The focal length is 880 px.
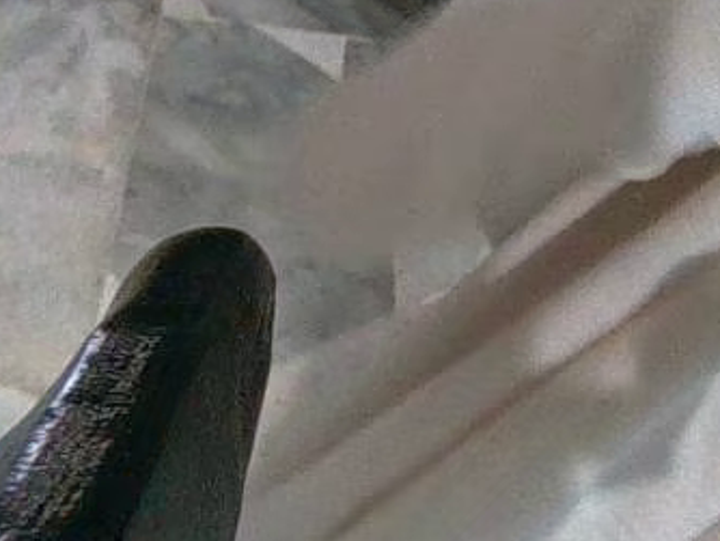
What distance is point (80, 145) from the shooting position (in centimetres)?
94.4

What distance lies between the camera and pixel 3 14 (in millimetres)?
1011

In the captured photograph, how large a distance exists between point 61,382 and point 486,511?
0.276ft

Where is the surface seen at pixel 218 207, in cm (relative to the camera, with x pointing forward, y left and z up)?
(95.9, 15.0, 6.8)

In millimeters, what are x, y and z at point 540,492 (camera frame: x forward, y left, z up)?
(131, -27, -34)

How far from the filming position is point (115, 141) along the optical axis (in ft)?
3.157

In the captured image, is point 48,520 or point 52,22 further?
point 52,22

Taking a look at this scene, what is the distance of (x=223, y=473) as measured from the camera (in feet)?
0.248

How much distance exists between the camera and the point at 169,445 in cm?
6.6

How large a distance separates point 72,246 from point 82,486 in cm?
85.4

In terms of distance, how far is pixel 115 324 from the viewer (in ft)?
0.257

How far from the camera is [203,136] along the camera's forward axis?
3.310ft

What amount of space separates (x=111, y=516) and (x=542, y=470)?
84mm

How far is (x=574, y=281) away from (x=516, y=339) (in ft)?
0.042

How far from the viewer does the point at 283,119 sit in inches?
42.10

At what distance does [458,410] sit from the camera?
138 mm

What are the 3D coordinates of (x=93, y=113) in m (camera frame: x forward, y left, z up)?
(0.975, 0.288, 0.172)
